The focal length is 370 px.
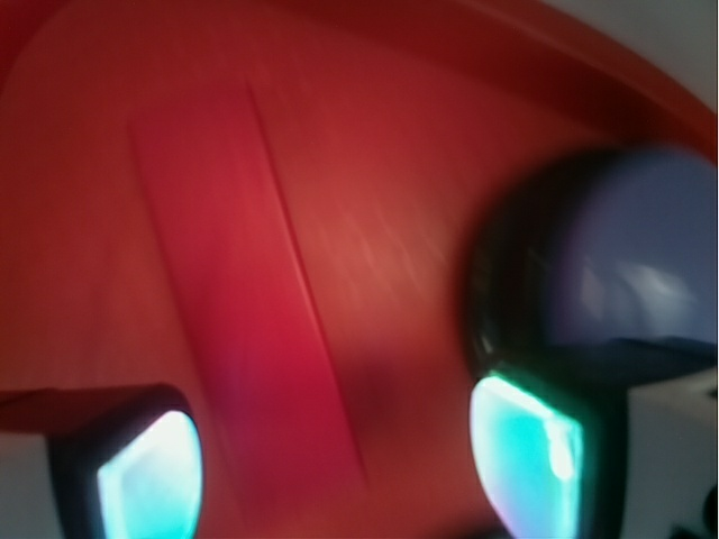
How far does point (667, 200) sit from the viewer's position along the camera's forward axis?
0.257 feet

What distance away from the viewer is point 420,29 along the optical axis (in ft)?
0.33

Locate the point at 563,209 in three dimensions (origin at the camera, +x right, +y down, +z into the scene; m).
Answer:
(0.050, -0.015, 0.081)

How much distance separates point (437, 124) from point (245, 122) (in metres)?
0.05

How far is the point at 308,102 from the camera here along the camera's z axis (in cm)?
10.1

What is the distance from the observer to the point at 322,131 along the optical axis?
101 mm

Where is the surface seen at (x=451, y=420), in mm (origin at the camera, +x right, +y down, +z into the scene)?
(31, 41, 104)

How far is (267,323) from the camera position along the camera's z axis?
0.320 ft

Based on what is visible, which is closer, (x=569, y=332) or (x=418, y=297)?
(x=569, y=332)

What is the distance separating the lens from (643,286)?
0.253ft

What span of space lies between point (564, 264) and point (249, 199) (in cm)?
7.6

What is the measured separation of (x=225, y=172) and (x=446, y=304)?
7.0cm

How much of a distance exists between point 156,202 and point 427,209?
73 mm

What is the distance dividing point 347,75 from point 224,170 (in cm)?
4.3

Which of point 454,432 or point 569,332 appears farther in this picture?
point 454,432

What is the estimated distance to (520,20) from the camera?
0.10 m

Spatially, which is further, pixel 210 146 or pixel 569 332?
pixel 210 146

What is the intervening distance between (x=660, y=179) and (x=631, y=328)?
0.04m

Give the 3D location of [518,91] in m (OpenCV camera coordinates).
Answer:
(0.054, -0.056, 0.108)

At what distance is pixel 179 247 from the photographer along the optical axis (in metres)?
0.10

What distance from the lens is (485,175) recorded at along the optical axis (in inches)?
4.21
